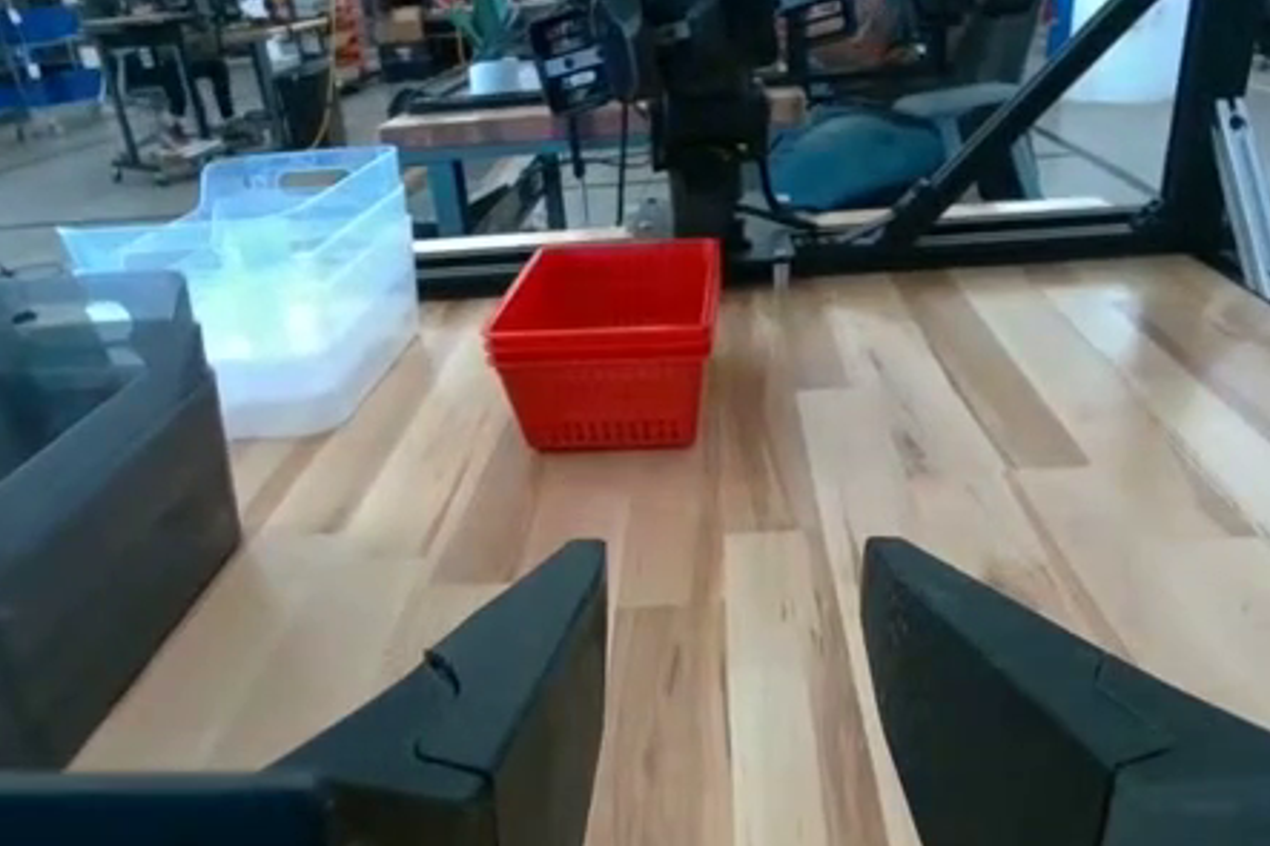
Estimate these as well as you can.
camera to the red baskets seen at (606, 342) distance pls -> 45.1 cm.
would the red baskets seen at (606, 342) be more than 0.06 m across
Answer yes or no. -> Yes.
